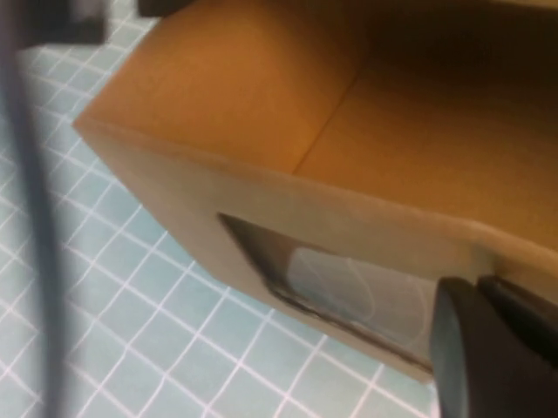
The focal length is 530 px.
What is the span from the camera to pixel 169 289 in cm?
48.1

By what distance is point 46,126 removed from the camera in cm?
67.4

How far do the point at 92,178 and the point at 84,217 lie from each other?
0.052 meters

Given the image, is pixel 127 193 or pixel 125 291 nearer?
pixel 125 291

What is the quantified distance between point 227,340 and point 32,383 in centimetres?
18.5

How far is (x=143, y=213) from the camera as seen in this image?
0.542 metres

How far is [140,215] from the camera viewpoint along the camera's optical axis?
1.776 feet

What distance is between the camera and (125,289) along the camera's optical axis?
49.7cm

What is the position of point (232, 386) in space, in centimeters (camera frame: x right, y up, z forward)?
(-3.1, -13.4, 41.3)

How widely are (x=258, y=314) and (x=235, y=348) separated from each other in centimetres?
3.3

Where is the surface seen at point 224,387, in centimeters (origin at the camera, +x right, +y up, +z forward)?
(-3.7, -13.5, 41.4)

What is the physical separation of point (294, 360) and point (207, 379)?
0.072 metres

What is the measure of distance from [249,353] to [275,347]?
2.2cm

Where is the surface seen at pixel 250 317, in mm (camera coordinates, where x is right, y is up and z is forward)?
(-18, -86, 440)

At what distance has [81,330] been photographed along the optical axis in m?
0.487

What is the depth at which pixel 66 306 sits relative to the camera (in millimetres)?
507

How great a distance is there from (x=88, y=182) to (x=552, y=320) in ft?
1.864

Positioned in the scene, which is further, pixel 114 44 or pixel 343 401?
pixel 114 44

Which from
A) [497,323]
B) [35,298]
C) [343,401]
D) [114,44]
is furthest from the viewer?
[114,44]

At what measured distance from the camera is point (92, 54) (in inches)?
28.90

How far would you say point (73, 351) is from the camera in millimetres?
477

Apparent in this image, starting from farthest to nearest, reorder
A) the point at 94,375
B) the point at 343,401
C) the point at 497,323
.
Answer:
the point at 94,375 > the point at 343,401 > the point at 497,323

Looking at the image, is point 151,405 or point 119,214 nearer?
point 151,405
